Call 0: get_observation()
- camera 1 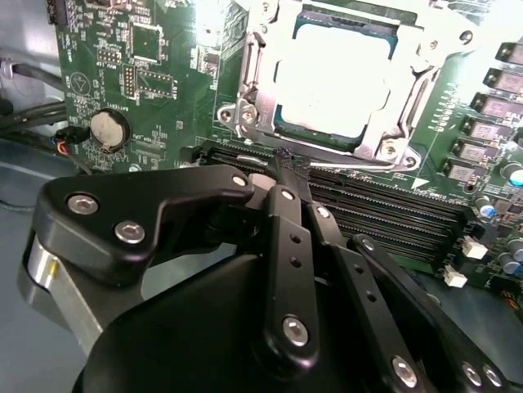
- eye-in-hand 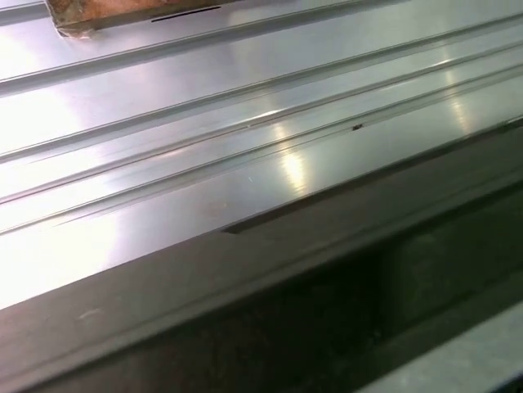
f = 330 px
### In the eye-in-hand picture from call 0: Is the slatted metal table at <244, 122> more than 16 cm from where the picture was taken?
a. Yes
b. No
a.

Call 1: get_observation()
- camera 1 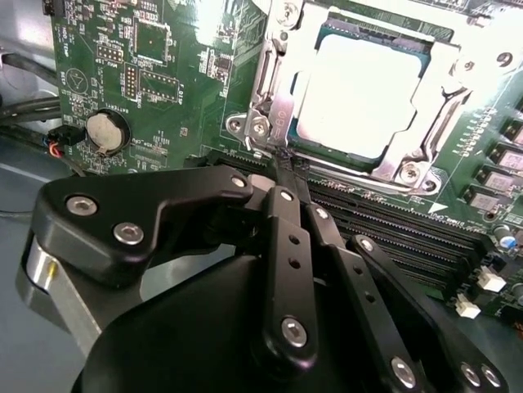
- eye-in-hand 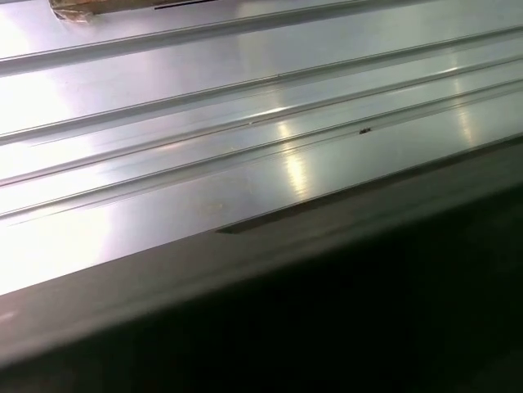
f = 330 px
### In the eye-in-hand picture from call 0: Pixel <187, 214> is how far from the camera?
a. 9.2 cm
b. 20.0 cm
b.

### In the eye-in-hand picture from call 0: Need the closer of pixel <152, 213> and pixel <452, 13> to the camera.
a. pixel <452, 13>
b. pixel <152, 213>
b.

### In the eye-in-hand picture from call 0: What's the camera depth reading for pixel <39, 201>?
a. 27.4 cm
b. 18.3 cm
b.

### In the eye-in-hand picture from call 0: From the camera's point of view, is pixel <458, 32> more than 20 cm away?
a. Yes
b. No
a.

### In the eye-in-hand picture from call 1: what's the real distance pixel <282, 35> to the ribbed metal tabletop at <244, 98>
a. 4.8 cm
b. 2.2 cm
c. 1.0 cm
a.

